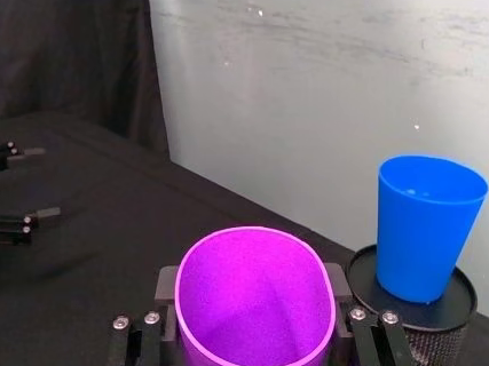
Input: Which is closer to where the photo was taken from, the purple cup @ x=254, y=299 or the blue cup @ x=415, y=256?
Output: Of the purple cup @ x=254, y=299 and the blue cup @ x=415, y=256, the one in front from the camera's view is the purple cup.
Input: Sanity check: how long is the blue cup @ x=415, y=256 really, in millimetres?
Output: The longest side of the blue cup @ x=415, y=256 is approximately 96 millimetres.
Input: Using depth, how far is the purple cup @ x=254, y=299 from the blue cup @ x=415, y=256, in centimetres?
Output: The estimated distance from the blue cup @ x=415, y=256 to the purple cup @ x=254, y=299 is 15.1 centimetres.
